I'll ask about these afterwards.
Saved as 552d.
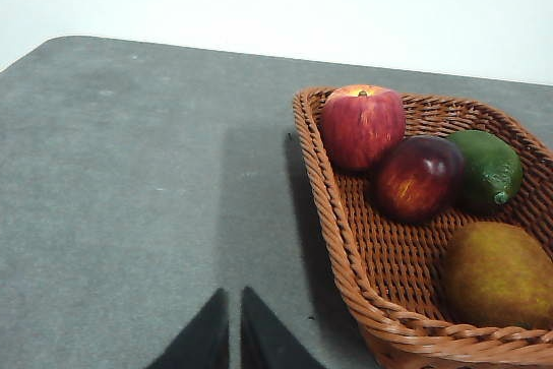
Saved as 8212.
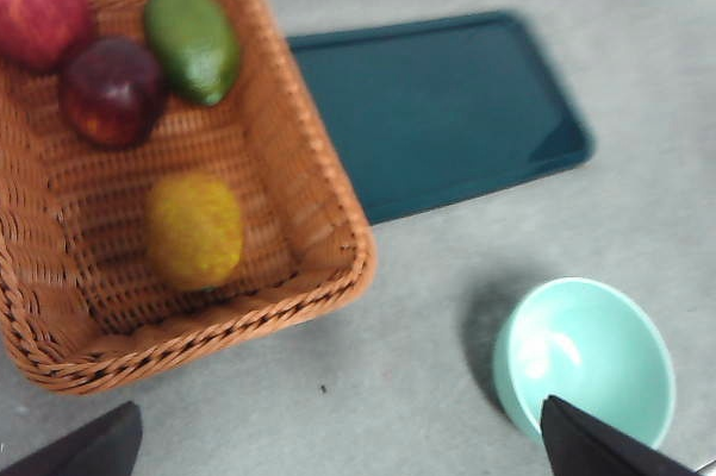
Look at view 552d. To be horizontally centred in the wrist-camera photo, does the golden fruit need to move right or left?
left
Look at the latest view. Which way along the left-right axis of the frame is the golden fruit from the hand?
left
